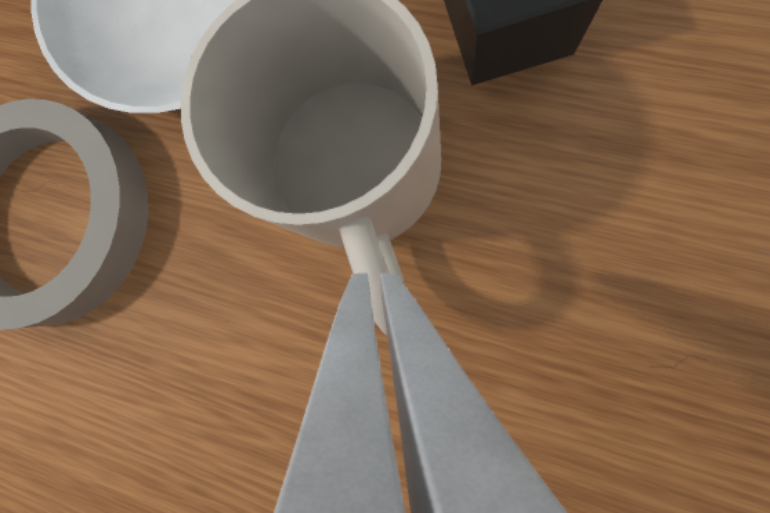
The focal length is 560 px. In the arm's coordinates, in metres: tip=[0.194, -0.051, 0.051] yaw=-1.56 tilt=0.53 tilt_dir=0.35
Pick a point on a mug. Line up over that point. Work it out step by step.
Mug: at (318, 115)
Spot straight below the gripper: (378, 280)
Error right in the picture ≈ -0.034 m
Error up in the picture ≈ 0.074 m
Picture right, in the arm's axes = (cos(yaw), sin(yaw)) = (cos(-1.56), sin(-1.56)) = (0.011, -1.000)
Picture up, in the arm's axes = (-sin(yaw), cos(yaw)) = (1.000, 0.011)
Move = error right * picture right + error up * picture up = -0.034 * (0.011, -1.000) + 0.074 * (1.000, 0.011) = (0.074, 0.035) m
Goal = tip + move = (0.194, -0.051) + (0.074, 0.035) = (0.268, -0.016) m
Length of the move = sqrt(0.074^2 + 0.035^2) = 0.082 m
Lined up before moving (within 0.02 m)? 0.082 >= 0.02, so no
